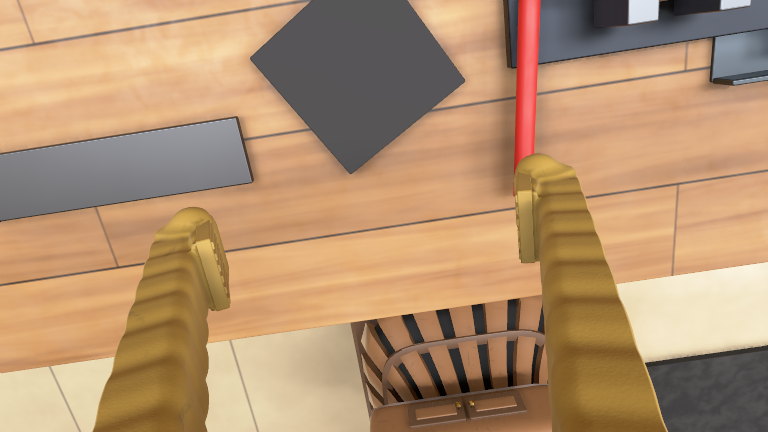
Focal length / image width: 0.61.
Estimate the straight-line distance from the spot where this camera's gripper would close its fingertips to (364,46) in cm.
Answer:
27.5

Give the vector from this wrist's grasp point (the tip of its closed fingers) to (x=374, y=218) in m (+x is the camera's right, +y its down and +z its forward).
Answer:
(-0.003, 0.001, 0.293)

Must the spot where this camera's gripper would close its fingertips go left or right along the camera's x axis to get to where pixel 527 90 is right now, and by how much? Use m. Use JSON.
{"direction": "right", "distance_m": 0.143}

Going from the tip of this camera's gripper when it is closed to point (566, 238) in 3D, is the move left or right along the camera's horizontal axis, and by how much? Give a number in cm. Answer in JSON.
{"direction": "right", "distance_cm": 6.4}

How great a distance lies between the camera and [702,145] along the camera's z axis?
0.509 meters

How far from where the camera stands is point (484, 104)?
0.488 meters

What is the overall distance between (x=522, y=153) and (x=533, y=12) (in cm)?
12.8

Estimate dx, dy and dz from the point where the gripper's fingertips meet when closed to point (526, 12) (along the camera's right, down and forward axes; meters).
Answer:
(0.135, -0.184, 0.193)

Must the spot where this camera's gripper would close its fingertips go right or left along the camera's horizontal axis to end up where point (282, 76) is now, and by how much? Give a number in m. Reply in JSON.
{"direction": "left", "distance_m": 0.091}

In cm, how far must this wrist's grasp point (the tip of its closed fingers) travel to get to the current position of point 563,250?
11.2

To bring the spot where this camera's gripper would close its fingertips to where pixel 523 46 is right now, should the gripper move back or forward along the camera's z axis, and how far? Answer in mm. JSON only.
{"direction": "forward", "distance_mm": 203}

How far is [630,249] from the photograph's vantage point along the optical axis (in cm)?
54.8

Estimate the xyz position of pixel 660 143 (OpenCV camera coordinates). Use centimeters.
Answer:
(29.5, -7.7, 50.7)

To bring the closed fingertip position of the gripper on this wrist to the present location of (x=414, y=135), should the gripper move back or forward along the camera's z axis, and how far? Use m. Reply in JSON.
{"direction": "forward", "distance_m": 0.263}

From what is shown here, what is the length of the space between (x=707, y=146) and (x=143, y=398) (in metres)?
0.581

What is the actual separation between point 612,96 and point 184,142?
44.0 centimetres

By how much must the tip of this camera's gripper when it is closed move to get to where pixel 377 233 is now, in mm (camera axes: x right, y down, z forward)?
(0, 18, 299)

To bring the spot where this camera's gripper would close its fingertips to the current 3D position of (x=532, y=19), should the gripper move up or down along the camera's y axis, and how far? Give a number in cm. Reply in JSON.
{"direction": "up", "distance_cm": 17.8}

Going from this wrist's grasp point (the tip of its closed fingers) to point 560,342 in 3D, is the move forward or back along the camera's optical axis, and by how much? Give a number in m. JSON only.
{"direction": "back", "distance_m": 0.130}

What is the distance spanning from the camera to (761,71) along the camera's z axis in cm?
47.3
